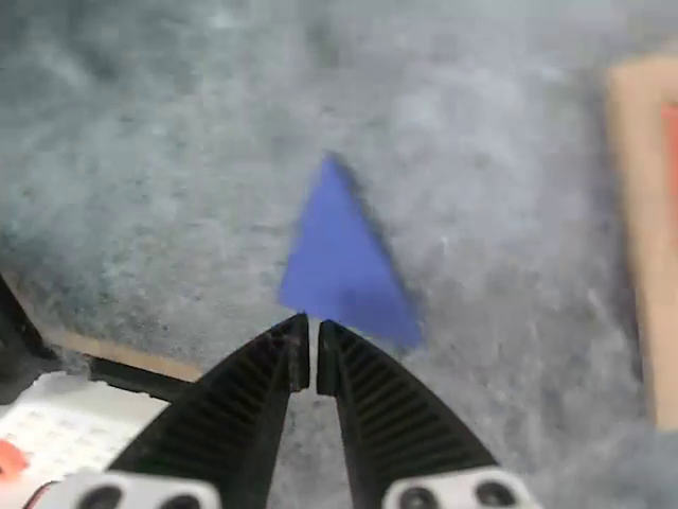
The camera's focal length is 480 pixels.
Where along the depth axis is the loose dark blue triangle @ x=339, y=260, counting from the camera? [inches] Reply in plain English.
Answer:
Relative to the camera, the loose dark blue triangle @ x=339, y=260 sits at a depth of 5.7 in.
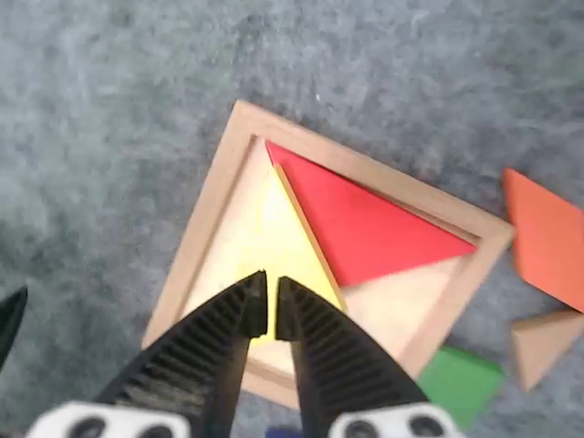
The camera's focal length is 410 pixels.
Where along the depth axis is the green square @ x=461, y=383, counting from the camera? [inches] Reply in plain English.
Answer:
Relative to the camera, the green square @ x=461, y=383 sits at a depth of 7.5 in.
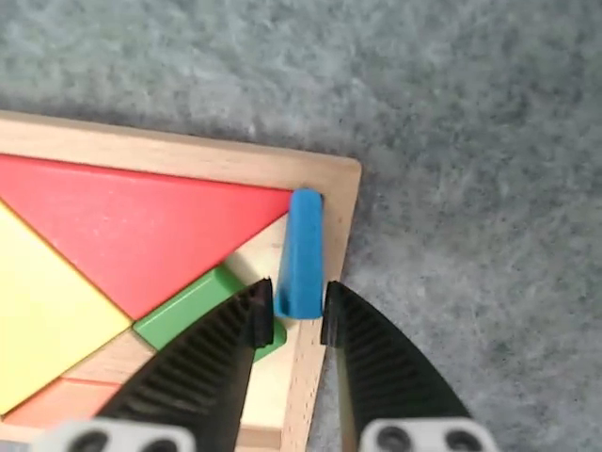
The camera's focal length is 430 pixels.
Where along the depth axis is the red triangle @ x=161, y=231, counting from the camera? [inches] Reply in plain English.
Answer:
Relative to the camera, the red triangle @ x=161, y=231 sits at a depth of 5.1 in.
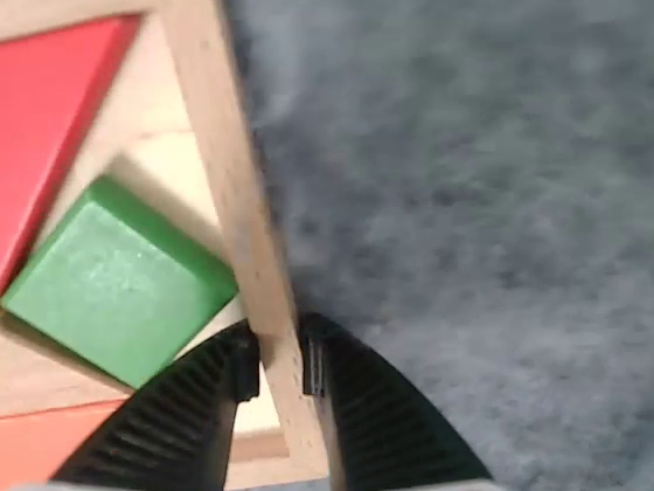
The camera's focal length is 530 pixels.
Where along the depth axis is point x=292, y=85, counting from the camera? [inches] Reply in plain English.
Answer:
Relative to the camera, point x=292, y=85 sits at a depth of 3.7 in.
